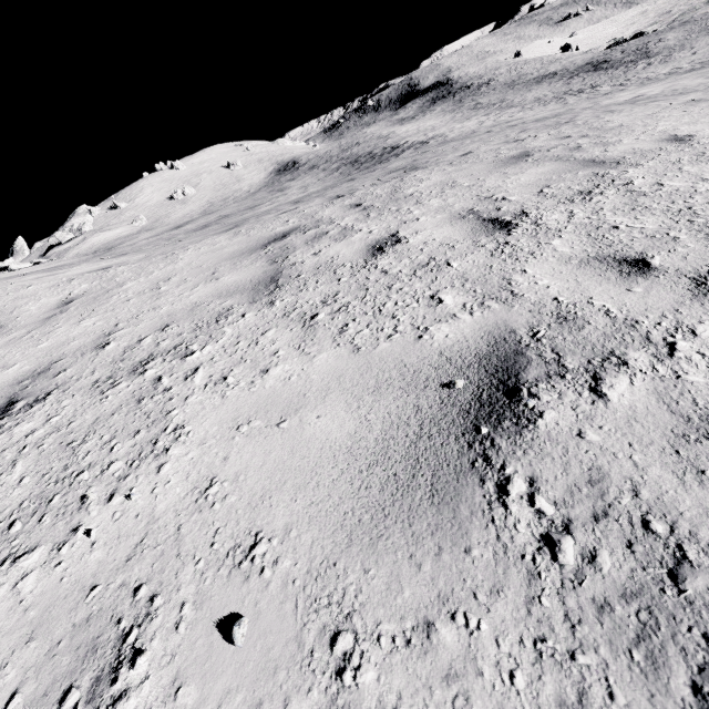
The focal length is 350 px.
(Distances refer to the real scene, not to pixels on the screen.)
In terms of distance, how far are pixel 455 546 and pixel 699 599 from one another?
1.78ft

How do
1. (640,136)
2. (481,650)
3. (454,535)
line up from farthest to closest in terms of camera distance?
(640,136) > (454,535) > (481,650)

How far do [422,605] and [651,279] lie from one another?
2.05 meters

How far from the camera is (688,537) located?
0.92 meters

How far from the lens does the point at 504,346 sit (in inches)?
68.7

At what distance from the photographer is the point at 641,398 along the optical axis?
51.3 inches

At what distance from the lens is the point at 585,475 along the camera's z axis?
111cm

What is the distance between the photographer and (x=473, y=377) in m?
1.61

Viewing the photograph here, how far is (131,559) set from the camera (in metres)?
1.24

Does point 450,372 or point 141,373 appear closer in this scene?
point 450,372

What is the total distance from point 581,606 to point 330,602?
63 centimetres

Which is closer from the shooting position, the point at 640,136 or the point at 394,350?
the point at 394,350

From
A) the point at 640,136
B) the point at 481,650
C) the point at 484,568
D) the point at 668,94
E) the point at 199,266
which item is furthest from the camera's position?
the point at 668,94

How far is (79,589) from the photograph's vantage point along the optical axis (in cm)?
119

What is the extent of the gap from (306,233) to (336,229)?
46cm

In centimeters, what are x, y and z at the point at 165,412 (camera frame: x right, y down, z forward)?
(-104, 32, 195)

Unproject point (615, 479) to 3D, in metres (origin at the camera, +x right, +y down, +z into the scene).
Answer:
(0.80, 0.38, 1.08)

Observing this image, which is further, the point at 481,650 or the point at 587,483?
the point at 587,483

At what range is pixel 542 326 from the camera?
1808mm

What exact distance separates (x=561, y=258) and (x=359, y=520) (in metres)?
2.19

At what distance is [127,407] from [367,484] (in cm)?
161

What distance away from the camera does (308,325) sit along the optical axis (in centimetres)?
244

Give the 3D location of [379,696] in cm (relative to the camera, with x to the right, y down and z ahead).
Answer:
(6, 78, 80)
